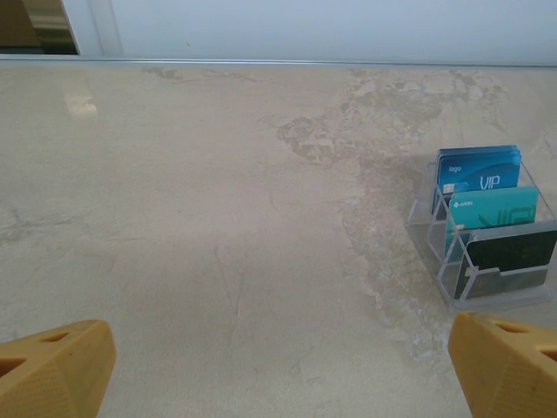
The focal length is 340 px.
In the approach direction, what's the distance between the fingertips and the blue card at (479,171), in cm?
21.7 centimeters
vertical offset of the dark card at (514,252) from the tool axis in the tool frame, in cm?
down 8.4 centimeters
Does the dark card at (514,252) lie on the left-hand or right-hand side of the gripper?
right
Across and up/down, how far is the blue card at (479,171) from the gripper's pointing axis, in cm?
right 18.0 centimeters; down 3.1 centimeters
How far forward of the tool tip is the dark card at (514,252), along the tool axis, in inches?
6.5 inches
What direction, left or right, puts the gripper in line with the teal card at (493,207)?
right
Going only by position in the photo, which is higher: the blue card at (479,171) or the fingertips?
the blue card at (479,171)
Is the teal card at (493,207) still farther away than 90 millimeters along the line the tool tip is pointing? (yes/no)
yes
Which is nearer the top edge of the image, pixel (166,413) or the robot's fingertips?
the robot's fingertips
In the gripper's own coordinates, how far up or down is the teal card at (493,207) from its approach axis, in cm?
down 5.6 centimeters
